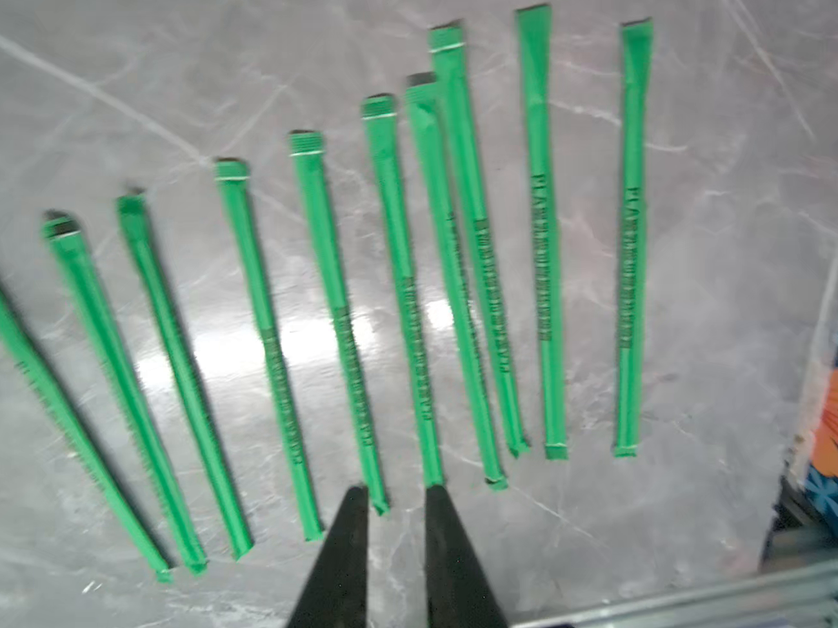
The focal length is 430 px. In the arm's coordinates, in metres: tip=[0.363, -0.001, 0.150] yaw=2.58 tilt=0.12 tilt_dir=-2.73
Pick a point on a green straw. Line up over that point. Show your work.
Green straw: pixel (60, 229)
Spot straight below the gripper: (368, 268)
Offset right in the picture ≈ -0.144 m
Offset up in the picture ≈ 0.023 m
Picture right, in the arm's axes = (cos(yaw), sin(yaw)) = (cos(2.58), sin(2.58)) = (-0.846, 0.533)
Picture up, in the arm's axes = (-sin(yaw), cos(yaw)) = (-0.533, -0.846)
Move = offset right × picture right + offset up × picture up = -0.144 × (-0.846, 0.533) + 0.023 × (-0.533, -0.846) = (0.110, -0.096) m
Goal = tip + move = (0.363, -0.001) + (0.110, -0.096) = (0.473, -0.097) m
Distance to move = √(0.110² + (-0.096)²) = 0.146 m
Lined up already (within 0.02 m)? 0.146 ≥ 0.02, so no
